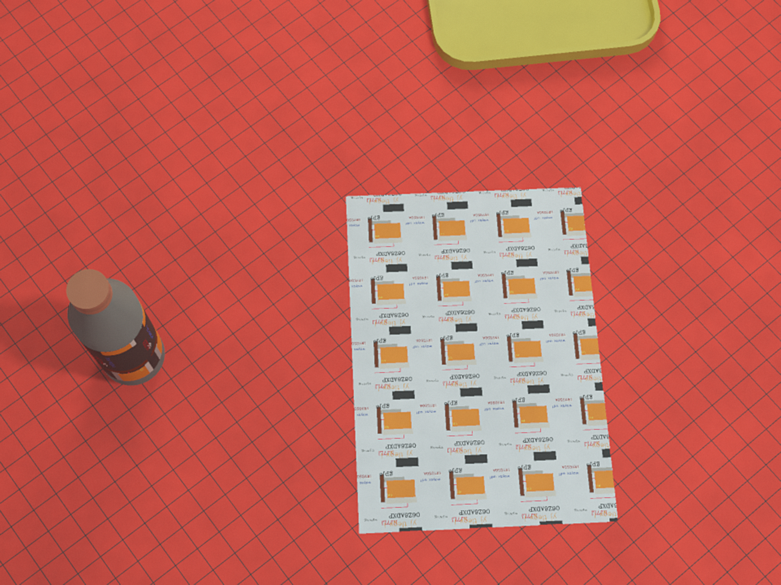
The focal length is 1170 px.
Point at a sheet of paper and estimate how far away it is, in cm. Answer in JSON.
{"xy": [476, 362], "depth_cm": 99.2}
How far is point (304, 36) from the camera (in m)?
1.094
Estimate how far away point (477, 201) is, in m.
1.041
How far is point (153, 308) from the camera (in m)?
1.004
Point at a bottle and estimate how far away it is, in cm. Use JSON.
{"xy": [114, 327], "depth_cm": 86.1}
